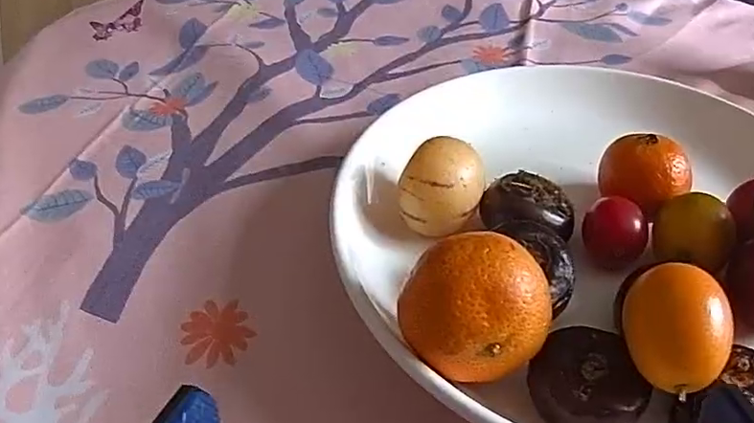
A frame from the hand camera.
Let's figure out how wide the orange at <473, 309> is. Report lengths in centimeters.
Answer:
4.4 centimeters
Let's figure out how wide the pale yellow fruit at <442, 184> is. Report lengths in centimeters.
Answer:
3.2 centimeters
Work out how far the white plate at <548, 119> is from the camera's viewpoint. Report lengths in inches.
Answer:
12.7 inches
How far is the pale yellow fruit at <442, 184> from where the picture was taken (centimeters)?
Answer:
23.0 centimeters
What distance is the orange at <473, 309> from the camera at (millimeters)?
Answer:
163 millimeters
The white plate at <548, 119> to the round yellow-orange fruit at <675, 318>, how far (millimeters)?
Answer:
184 millimeters
